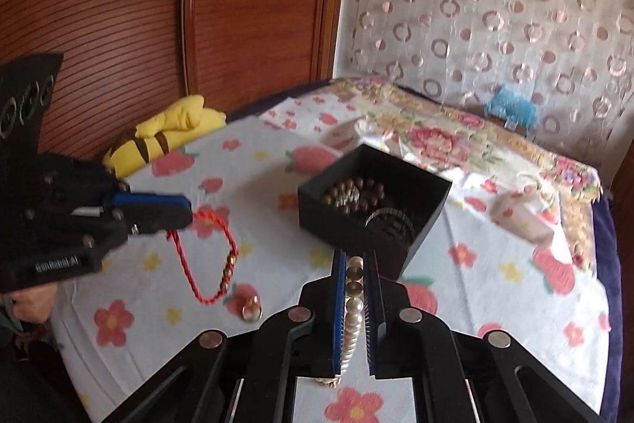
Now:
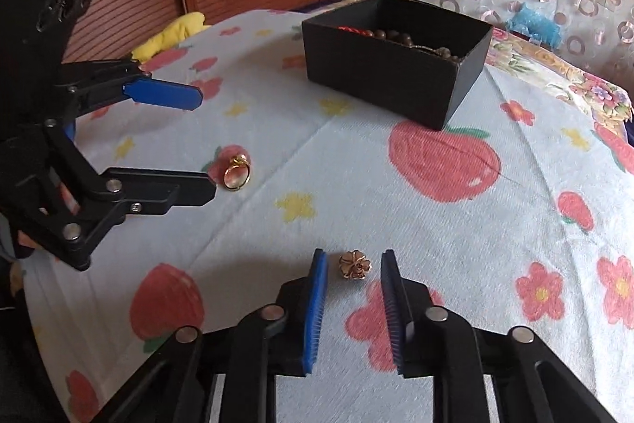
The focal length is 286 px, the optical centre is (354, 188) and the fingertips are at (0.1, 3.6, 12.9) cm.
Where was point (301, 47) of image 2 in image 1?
[293, 183]
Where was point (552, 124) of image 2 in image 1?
[492, 261]
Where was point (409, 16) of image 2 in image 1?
[384, 168]
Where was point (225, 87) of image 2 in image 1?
[232, 220]
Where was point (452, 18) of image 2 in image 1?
[416, 176]
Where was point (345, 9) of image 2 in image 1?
[332, 167]
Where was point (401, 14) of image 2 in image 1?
[377, 166]
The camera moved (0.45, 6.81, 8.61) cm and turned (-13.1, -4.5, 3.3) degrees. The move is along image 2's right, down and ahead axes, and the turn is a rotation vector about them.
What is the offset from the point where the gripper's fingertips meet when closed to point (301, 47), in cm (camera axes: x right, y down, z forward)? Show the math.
Same point in image 1: (293, 183)
Lens distortion: too large to triangulate
Estimated depth ≈ 29.1 cm
Right of the camera ≈ -6.0 cm
Down from the camera ≈ -16.0 cm
Offset = (right, down, depth) - fingertips = (-6.0, -16.0, 29.1) - (0.1, 3.6, 12.9) = (-6.1, -19.6, 16.2) cm
Between the fingers? no
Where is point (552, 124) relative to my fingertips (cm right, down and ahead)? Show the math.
Same point in image 1: (492, 261)
Lens distortion: too large to triangulate
Estimated depth ≈ 21.5 cm
Right of the camera ≈ 18.5 cm
Down from the camera ≈ -6.0 cm
Offset = (right, down, depth) - fingertips = (18.5, -6.0, 21.5) - (0.1, 3.6, 12.9) = (18.4, -9.6, 8.6) cm
Between the fingers? no
